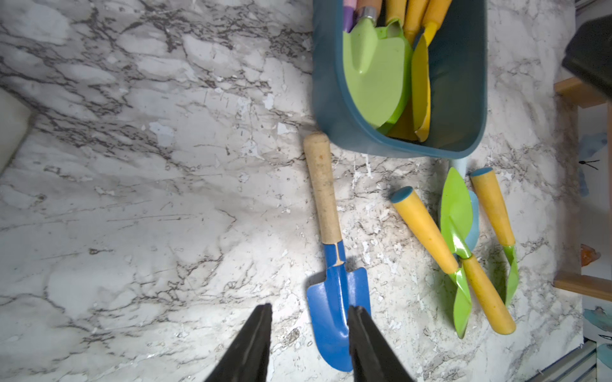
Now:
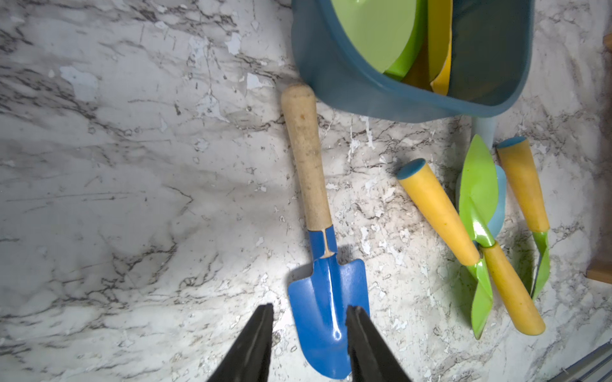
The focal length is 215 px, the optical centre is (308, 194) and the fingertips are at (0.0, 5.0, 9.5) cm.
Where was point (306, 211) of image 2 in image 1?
[322, 228]
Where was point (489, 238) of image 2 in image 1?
[467, 251]
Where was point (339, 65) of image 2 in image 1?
[347, 122]
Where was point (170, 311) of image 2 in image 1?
[216, 309]
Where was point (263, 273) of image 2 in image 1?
[287, 278]
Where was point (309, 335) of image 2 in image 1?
[323, 332]
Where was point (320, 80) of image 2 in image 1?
[333, 129]
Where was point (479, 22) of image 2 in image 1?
[450, 84]
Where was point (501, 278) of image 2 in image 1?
[478, 285]
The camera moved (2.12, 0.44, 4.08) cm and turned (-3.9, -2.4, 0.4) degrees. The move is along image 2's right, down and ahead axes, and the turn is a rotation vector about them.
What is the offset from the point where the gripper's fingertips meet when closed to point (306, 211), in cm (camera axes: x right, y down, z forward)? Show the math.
In image 1: (322, 228)
Lens distortion: small
With the camera's turn undone = (322, 228) rotated by (3.9, 2.4, -0.4) degrees = (331, 213)
Shift in x = 331 − 306 = 25 px
Pixels from centre = 331 − 308 = 23 px
Depth = (focal length × move right − pixels from centre × move ahead) ÷ shift = (215 × 2.12 − 23 × 4.08) ÷ 25 = (455.8 − 93.84) ÷ 25 = 361.96 ÷ 25 = 14.5 cm
Right of the camera = (x − centre x) × depth ÷ focal length = (306 − 308) × 14.5 ÷ 215 = -0.1 cm
Down from the camera = (y − centre y) × depth ÷ focal length = (211 − 194) × 14.5 ÷ 215 = 1.1 cm
Offset = (right, down, depth) − fingertips = (-0.1, 1.1, 14.5) − (0.0, 5.0, 9.5) = (-0.1, -3.9, 5.0) cm
Is that point where the fingertips would close? no
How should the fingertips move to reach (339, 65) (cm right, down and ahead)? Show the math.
In image 1: (347, 122)
Lens distortion: small
With the camera's turn undone = (347, 122) rotated by (3.9, 2.4, -0.4) degrees = (357, 104)
Shift in y = 104 − 65 = 39 px
Pixels from centre = 104 − 194 = -90 px
Depth = (focal length × move down − pixels from centre × move ahead) ÷ shift = (215 × 0.44 − (-90) × 4.08) ÷ 39 = (94.6 − (-367.2)) ÷ 39 = 461.8 ÷ 39 = 11.8 cm
Right of the camera ≈ 1.7 cm
Down from the camera ≈ -6.7 cm
Offset = (right, down, depth) − fingertips = (1.7, -6.7, 11.8) − (0.0, 5.0, 9.5) = (1.7, -11.7, 2.3) cm
Is that point where the fingertips would close? no
